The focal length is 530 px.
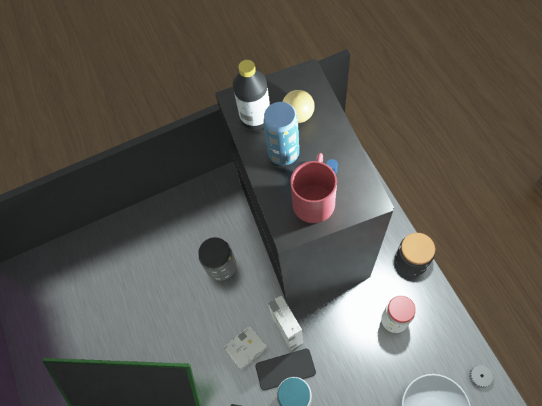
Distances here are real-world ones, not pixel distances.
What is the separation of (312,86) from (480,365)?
789 mm

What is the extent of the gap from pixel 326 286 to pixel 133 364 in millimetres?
497

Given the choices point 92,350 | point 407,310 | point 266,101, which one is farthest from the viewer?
point 92,350

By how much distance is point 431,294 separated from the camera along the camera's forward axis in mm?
1380

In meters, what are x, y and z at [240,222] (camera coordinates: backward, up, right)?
(-1.505, -0.055, -0.088)

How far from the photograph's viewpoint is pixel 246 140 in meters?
1.095

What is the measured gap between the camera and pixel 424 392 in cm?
127.5

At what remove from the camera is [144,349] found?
1.374m

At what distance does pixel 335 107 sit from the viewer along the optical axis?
1.113m

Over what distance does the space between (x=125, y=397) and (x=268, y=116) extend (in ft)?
2.556

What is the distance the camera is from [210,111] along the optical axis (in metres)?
1.346

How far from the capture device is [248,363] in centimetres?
133.0

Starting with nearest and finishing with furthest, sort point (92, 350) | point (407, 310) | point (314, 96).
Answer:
point (314, 96), point (407, 310), point (92, 350)

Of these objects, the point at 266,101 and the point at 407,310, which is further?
the point at 407,310

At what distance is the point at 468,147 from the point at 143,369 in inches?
79.37

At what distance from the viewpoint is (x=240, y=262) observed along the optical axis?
1455 millimetres

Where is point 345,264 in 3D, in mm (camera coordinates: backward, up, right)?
(-1214, -142, 173)

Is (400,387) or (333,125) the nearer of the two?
(333,125)

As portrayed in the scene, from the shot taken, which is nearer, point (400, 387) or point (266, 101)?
point (266, 101)

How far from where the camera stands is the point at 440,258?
237.8 centimetres

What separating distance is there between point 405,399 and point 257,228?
0.584 metres

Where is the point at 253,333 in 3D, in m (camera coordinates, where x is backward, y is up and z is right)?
(-1.343, -0.335, -0.046)

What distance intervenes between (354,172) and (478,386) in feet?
2.115
